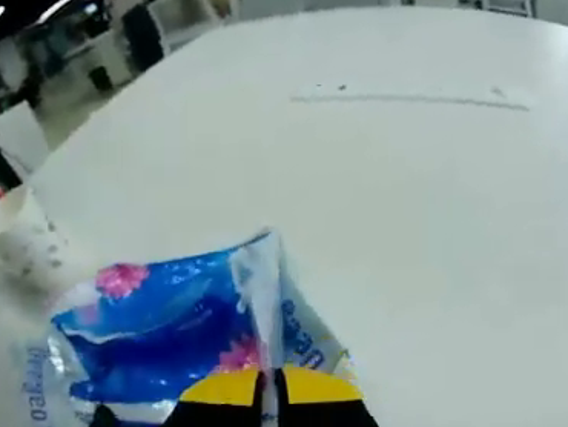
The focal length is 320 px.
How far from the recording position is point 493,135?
0.26 meters

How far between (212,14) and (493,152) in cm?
236.4

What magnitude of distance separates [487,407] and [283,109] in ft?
1.13

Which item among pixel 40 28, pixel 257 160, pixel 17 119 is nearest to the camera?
pixel 257 160

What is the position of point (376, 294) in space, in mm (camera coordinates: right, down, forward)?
(54, 46, 178)

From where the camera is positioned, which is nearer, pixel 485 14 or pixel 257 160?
pixel 257 160

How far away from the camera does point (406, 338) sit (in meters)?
0.15

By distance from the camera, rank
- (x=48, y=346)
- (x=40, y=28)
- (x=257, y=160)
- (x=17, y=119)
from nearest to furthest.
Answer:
1. (x=48, y=346)
2. (x=257, y=160)
3. (x=17, y=119)
4. (x=40, y=28)

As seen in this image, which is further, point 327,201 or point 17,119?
point 17,119

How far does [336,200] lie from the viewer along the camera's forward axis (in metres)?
0.24

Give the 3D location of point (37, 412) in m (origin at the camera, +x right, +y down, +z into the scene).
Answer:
(-0.153, 0.126, 0.132)

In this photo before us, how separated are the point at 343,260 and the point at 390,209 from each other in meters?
0.05

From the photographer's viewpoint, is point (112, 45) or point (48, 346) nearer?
point (48, 346)

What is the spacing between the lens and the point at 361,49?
0.47 meters

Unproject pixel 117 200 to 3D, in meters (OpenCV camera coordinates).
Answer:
(-0.173, -0.015, 0.310)

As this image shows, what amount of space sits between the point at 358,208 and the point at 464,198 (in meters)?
0.08

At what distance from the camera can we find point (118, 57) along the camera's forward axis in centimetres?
342.5

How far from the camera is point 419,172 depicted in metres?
0.24

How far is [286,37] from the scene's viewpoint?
616 millimetres

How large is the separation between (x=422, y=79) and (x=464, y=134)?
5.26 inches

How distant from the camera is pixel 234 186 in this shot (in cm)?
27.9

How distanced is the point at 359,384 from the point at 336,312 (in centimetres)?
4.5

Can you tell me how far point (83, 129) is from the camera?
0.53 m
